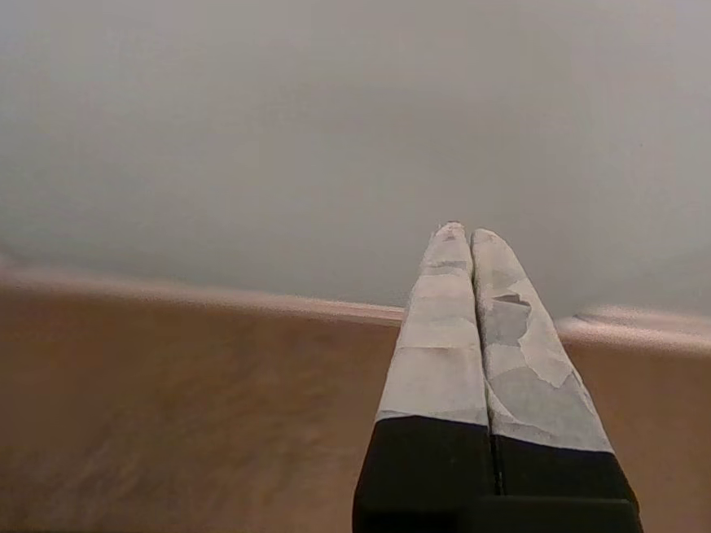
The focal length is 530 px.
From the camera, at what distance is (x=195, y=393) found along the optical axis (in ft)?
2.770

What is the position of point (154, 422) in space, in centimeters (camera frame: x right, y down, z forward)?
(-29.9, 23.5, 82.3)

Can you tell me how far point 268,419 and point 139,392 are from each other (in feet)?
0.641

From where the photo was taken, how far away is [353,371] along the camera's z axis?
0.883m

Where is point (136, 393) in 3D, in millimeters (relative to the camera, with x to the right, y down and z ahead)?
(-327, 193, 832)

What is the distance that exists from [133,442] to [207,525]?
163 millimetres

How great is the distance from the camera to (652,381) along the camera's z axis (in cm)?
96.5

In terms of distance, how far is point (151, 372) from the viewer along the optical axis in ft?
2.754

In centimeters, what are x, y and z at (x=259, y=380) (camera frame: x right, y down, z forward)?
(-15.1, 18.3, 86.2)

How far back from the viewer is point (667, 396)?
3.149ft

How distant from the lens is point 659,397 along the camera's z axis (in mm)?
955

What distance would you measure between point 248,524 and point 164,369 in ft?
0.867

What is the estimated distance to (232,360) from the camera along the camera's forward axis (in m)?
0.866

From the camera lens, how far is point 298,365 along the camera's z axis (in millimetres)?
875

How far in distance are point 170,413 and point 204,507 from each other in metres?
0.147

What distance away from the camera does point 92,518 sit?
0.769 meters
